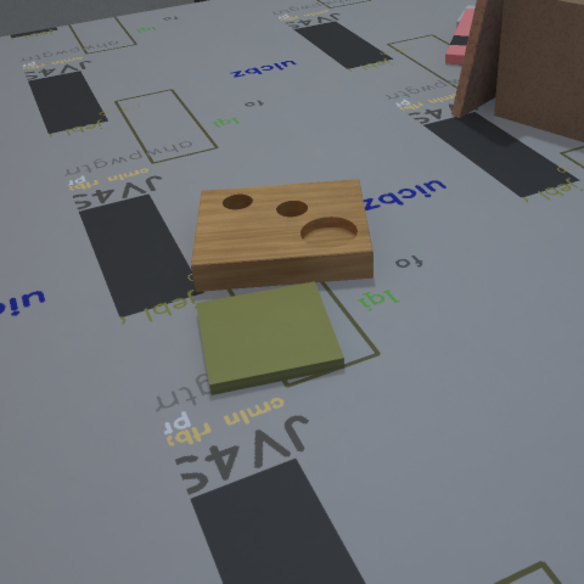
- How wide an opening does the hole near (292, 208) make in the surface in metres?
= 0.017
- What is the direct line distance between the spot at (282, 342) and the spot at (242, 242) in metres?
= 0.072
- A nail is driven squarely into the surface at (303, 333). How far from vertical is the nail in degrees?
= 0
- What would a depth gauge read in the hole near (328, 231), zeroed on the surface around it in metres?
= 0.007
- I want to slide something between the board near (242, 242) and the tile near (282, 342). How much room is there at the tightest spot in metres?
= 0.007
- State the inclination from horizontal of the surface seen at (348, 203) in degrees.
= 0
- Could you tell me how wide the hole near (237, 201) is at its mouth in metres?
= 0.017
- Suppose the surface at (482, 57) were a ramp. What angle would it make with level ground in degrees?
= 79
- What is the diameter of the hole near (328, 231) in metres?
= 0.030
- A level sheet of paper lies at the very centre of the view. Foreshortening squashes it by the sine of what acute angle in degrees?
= 37
